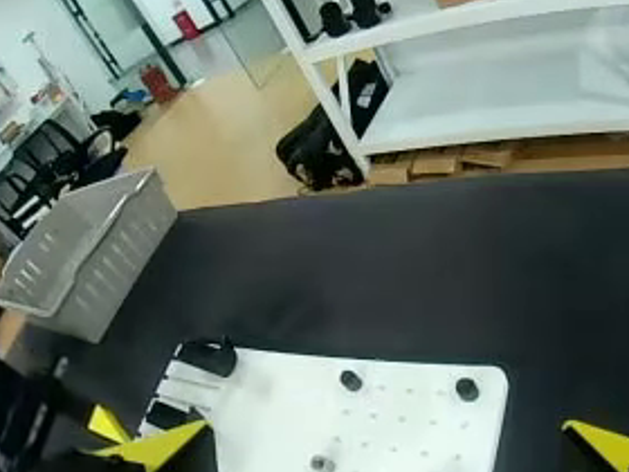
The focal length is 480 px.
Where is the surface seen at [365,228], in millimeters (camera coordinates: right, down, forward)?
(45, -7, 423)

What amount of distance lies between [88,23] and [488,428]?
469.2 cm

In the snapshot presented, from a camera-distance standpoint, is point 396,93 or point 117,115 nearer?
point 396,93

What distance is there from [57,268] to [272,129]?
1990 millimetres

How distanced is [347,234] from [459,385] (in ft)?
0.66

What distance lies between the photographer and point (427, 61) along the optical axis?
1.90 m

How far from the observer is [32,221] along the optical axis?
2892 mm

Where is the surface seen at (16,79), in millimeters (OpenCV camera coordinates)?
(-3018, -1552, 3865)

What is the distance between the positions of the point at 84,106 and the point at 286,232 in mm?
4747

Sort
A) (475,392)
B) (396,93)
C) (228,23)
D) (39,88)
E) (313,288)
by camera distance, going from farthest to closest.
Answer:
(39,88) > (228,23) > (396,93) > (313,288) > (475,392)

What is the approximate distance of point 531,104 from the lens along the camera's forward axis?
1.42 meters

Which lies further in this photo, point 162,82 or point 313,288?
point 162,82

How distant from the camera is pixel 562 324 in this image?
26.1 cm

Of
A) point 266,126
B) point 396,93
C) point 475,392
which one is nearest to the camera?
point 475,392

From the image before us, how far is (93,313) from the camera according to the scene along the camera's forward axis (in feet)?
1.73

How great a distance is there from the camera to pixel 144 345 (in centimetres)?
47.4

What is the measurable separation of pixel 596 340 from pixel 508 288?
0.07 m

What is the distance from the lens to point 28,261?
0.72m

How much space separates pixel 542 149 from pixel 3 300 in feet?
5.08

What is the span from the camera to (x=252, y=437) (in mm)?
318

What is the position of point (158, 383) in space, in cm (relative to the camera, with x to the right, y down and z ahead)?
(-15.2, 13.5, 41.9)

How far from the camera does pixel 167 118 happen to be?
13.166 ft

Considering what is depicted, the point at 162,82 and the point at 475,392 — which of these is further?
the point at 162,82
